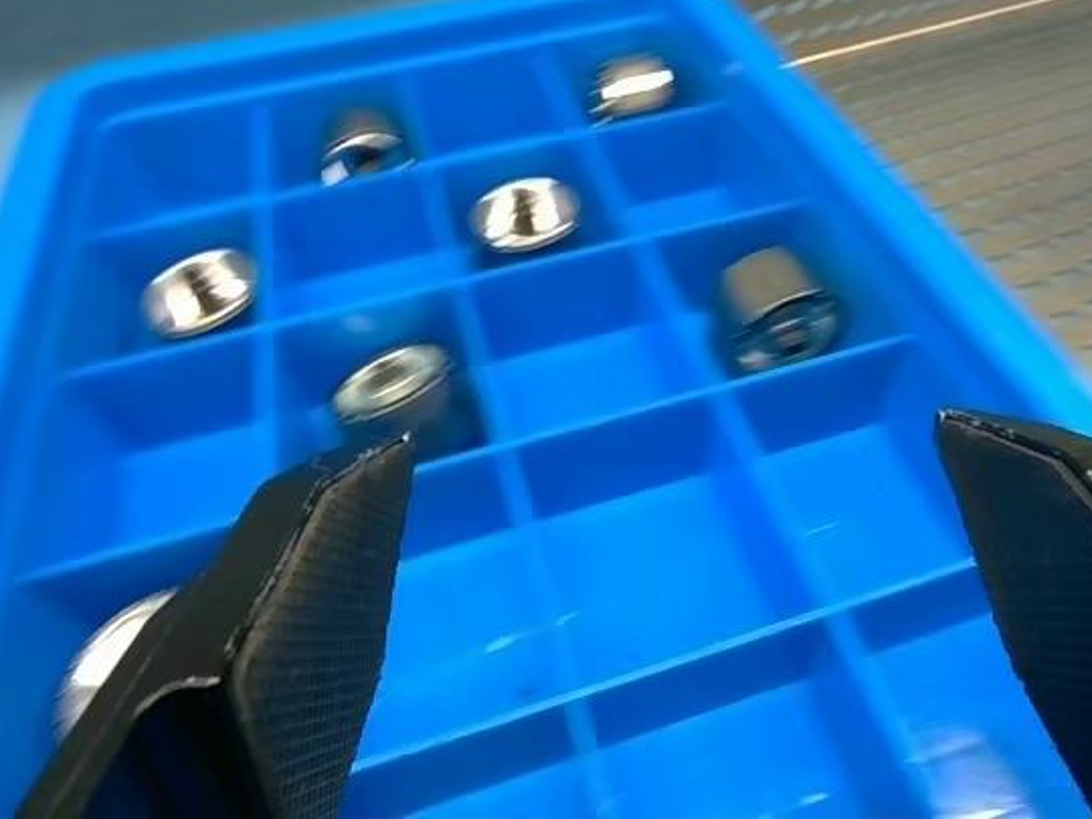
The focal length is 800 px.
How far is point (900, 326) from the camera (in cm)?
20.2
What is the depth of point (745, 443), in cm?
19.5
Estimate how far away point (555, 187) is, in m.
0.258
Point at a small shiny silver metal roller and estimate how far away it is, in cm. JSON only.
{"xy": [203, 292], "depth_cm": 23.5}
